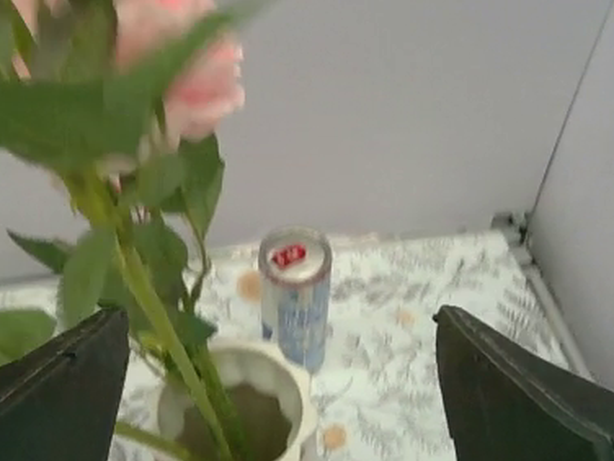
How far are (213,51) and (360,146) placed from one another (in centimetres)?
40.4

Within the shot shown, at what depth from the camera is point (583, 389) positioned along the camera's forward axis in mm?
95

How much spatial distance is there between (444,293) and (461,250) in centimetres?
5.8

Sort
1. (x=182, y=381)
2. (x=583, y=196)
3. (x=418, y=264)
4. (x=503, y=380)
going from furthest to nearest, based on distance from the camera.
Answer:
(x=418, y=264)
(x=583, y=196)
(x=182, y=381)
(x=503, y=380)

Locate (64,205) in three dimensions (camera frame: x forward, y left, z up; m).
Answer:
(0.559, 0.214, 0.022)

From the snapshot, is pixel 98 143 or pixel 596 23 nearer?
pixel 98 143

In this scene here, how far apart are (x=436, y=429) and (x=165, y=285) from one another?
0.356 m

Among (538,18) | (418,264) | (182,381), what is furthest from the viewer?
(418,264)

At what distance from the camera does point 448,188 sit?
632 mm

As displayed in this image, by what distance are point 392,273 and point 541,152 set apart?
18.2 cm

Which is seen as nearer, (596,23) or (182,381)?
(182,381)

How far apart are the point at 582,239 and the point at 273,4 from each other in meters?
0.343

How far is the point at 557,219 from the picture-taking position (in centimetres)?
62.1

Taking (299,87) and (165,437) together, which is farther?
(299,87)

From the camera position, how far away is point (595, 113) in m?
0.547

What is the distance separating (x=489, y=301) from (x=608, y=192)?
140 mm

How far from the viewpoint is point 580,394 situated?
9.3cm

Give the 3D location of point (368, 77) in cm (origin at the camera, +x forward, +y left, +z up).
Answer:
(52.2, -4.9, 12.3)

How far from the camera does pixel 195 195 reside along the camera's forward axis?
221 millimetres

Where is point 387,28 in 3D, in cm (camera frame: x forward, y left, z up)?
(49.2, -6.1, 15.3)

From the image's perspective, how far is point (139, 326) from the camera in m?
0.216

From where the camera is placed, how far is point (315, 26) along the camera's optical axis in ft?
1.576

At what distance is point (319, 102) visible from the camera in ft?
1.742
